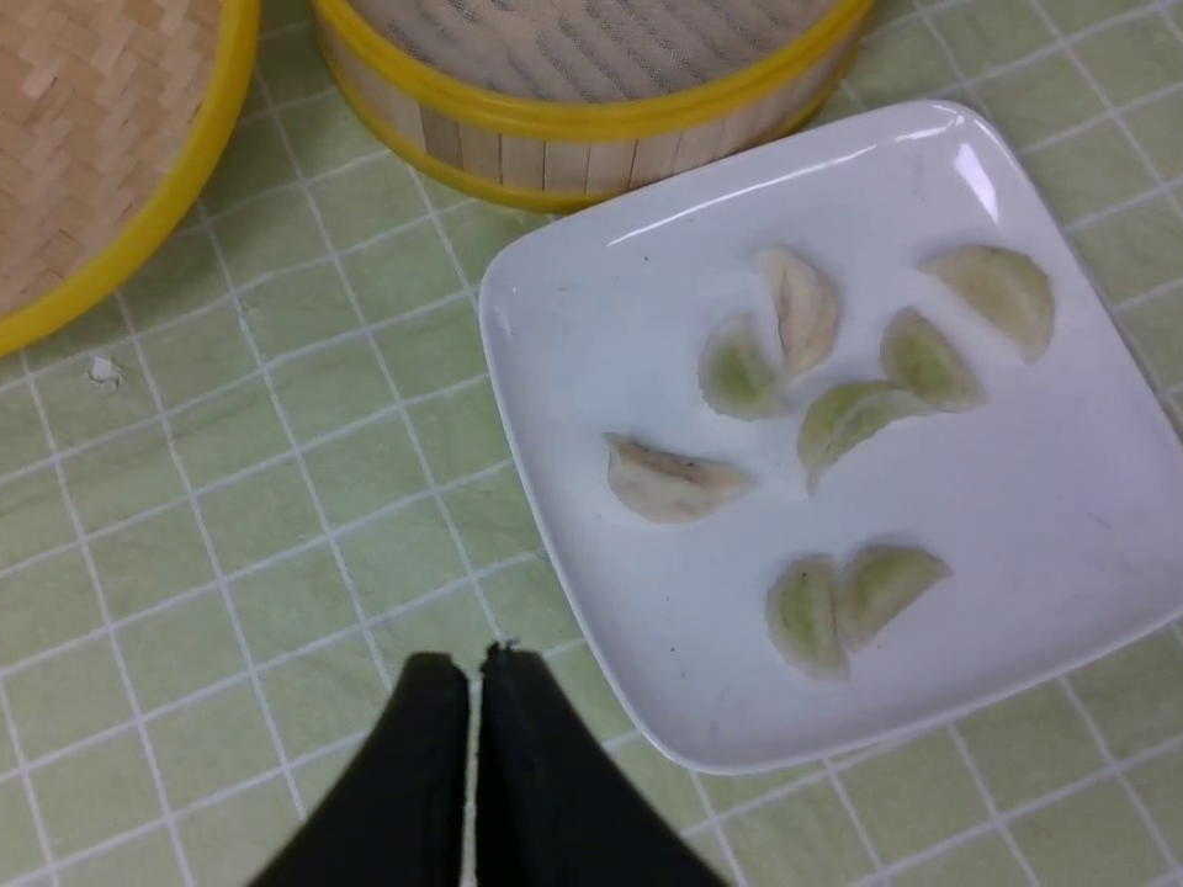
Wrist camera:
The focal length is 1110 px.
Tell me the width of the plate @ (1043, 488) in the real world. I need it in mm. 238
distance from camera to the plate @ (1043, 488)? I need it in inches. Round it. 17
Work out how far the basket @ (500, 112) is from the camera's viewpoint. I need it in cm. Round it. 43
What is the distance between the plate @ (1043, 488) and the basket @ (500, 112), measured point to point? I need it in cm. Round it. 26
